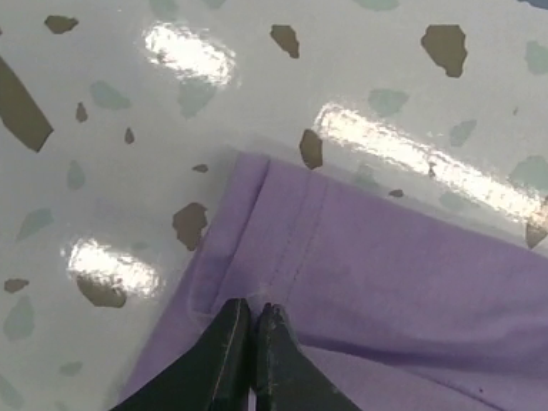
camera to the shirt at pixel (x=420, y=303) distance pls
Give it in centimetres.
19.6 centimetres.
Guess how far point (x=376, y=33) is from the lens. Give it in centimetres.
19.1 centimetres.
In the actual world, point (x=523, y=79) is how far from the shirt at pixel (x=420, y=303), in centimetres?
8.8 centimetres.
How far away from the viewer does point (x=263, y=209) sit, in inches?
7.6 inches.
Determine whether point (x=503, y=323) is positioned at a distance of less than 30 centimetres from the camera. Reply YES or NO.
YES.
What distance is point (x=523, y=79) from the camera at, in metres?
0.196 metres.
